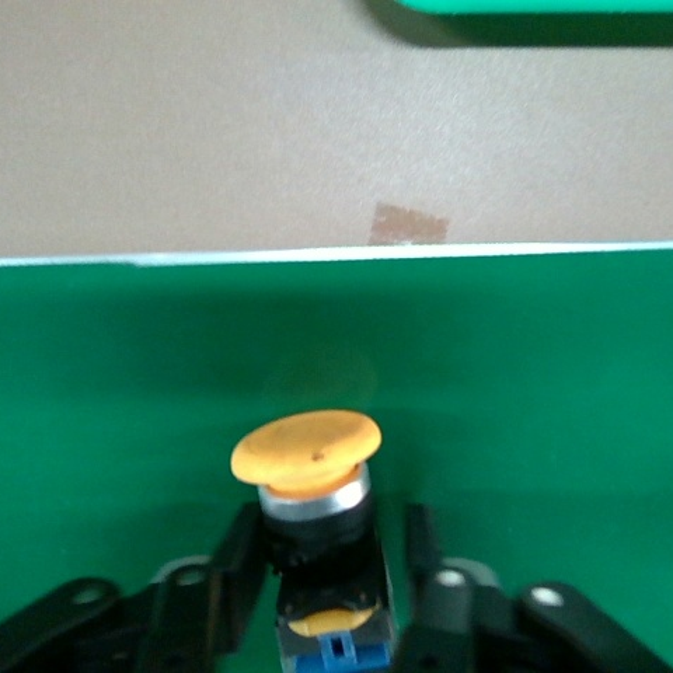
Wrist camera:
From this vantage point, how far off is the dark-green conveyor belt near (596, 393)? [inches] 6.1 in.
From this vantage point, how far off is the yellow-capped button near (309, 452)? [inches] 5.2 in.
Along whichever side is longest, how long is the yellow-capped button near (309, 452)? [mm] I make the yellow-capped button near (309, 452) about 38 mm.
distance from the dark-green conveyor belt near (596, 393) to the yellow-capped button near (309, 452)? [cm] Estimated: 8.3 cm.
